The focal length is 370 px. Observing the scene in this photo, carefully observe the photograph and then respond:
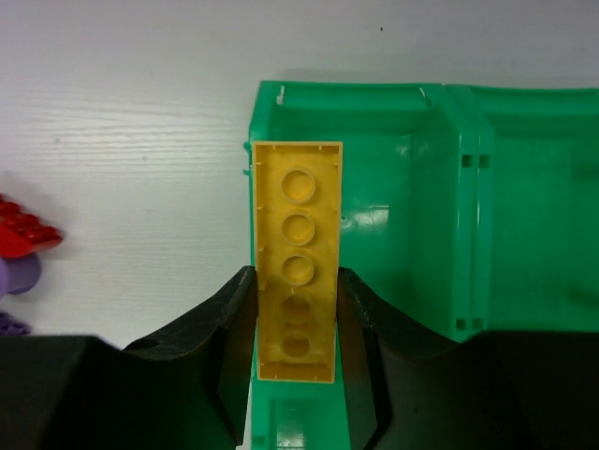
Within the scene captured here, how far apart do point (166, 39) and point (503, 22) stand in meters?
0.25

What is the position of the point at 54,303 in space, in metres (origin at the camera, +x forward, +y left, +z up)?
(0.273, 0.181, -0.060)

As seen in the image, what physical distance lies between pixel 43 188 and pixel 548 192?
374 millimetres

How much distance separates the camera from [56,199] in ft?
0.88

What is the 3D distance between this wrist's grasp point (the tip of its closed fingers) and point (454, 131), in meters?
0.12

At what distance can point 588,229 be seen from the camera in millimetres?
253

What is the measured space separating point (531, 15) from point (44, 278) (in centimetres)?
40.9

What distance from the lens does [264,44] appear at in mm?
265

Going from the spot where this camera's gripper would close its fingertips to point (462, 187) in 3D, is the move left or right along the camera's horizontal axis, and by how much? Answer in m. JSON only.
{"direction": "right", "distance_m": 0.088}

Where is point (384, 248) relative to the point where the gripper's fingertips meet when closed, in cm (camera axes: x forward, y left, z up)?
(12.3, -6.5, 0.2)

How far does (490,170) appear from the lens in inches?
7.66

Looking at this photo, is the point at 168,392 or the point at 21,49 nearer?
the point at 168,392

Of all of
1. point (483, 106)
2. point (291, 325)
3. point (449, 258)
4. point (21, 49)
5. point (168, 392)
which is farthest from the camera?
point (21, 49)

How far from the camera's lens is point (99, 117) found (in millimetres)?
266

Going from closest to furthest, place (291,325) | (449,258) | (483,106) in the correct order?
(291,325) → (449,258) → (483,106)

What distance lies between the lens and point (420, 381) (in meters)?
0.05

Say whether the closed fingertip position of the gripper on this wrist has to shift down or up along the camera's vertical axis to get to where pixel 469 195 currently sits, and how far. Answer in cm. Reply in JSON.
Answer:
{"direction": "up", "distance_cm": 3.6}

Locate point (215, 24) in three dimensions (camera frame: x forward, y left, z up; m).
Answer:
(0.264, 0.058, 0.143)

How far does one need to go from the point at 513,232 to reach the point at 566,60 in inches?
5.22

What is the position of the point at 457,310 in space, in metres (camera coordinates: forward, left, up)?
(0.198, -0.087, -0.047)

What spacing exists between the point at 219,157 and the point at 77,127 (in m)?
0.11

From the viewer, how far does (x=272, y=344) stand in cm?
14.6

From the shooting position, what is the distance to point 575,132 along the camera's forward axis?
0.835 ft

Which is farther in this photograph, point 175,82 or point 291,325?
point 175,82

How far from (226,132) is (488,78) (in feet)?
0.65

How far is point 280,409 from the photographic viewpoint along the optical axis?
21.6cm

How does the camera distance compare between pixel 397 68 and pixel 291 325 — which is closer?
pixel 291 325
